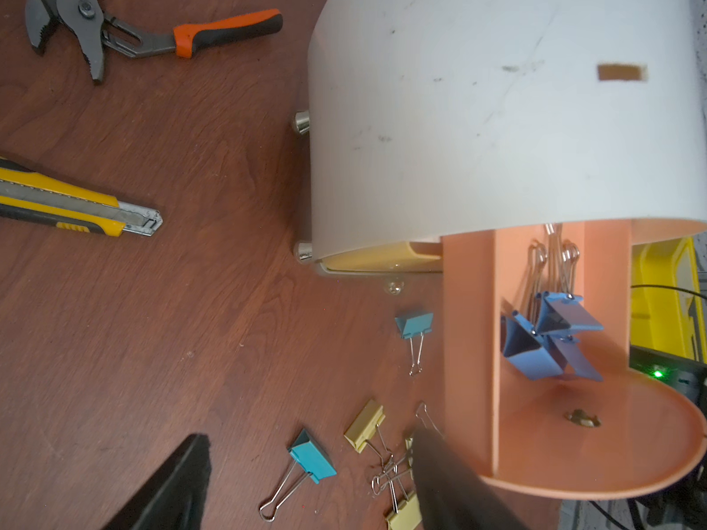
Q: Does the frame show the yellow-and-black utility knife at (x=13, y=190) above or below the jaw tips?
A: Above.
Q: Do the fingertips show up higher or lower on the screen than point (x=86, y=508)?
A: Higher.
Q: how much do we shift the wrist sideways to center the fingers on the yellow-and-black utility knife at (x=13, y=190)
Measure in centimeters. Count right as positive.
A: -19.6
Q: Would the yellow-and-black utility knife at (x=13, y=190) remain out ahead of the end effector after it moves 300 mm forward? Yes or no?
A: No.
